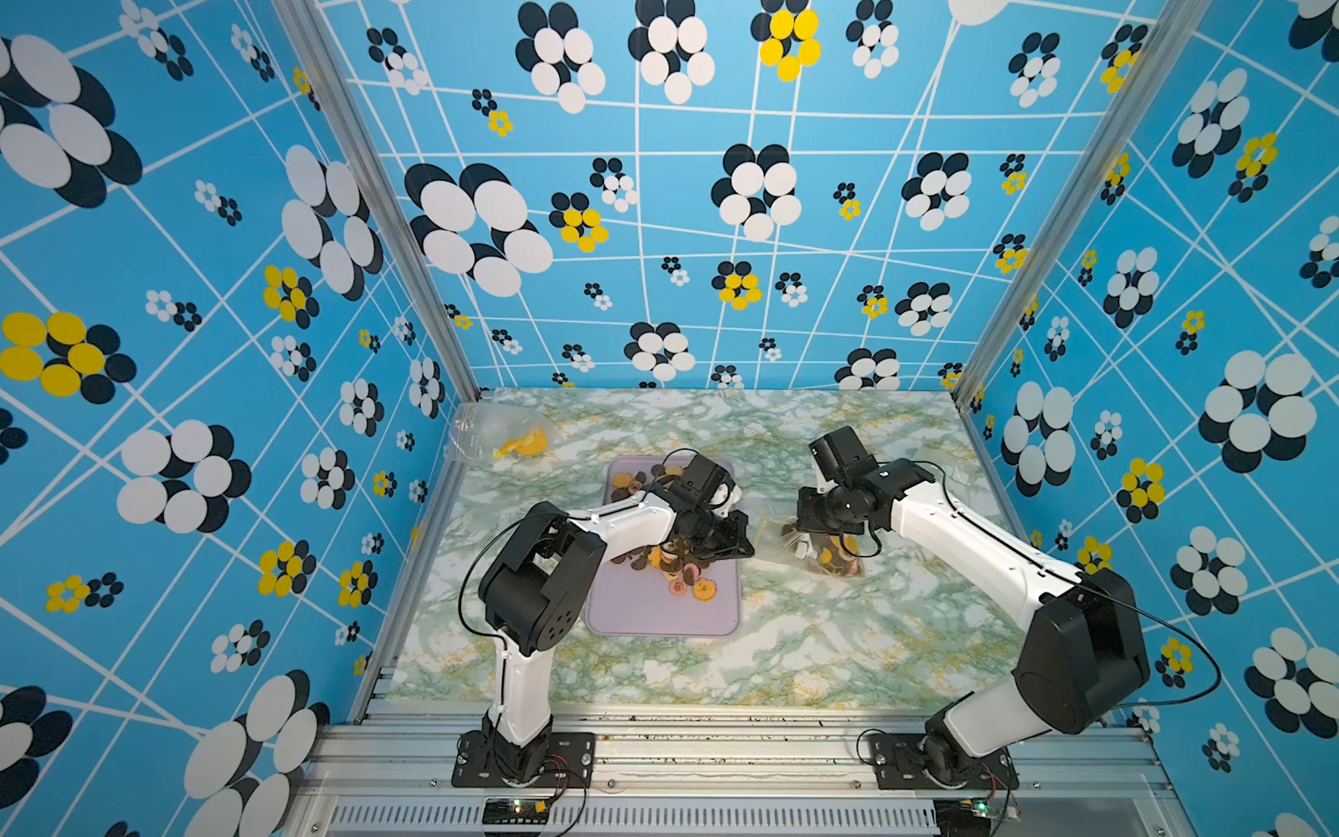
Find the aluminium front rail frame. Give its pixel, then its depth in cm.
(676, 771), 74.8 cm
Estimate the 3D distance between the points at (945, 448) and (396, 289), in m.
1.166
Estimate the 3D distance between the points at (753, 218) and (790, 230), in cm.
7.6
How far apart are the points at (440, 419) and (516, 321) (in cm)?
27.9
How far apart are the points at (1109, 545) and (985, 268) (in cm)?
54.8
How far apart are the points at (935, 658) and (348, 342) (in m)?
1.088
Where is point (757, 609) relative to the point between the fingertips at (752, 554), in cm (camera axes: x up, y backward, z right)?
-9.6, 1.0, 0.8
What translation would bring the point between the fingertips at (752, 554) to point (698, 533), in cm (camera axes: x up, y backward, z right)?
5.6, 10.6, -9.8
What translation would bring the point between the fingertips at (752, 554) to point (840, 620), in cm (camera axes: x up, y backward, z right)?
-11.1, 1.9, 15.2
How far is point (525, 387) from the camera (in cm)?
126.0
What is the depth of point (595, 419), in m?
1.181
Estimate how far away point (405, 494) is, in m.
1.000
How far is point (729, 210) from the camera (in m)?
0.931
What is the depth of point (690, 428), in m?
1.169
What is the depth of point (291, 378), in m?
0.711
